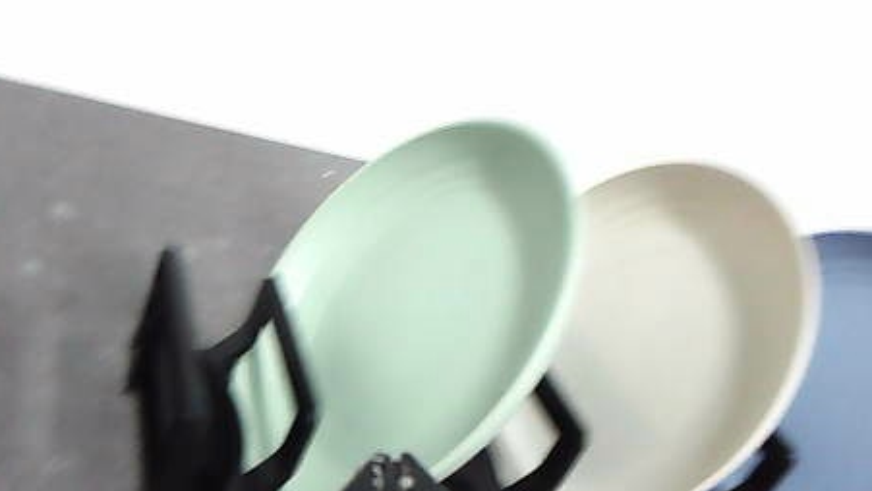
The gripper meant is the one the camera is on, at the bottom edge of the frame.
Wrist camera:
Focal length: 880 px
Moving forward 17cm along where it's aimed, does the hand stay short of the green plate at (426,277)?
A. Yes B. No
A.
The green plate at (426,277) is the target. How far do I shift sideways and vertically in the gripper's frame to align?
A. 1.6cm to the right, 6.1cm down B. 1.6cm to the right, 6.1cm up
A.
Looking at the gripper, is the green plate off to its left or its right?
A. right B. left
A.
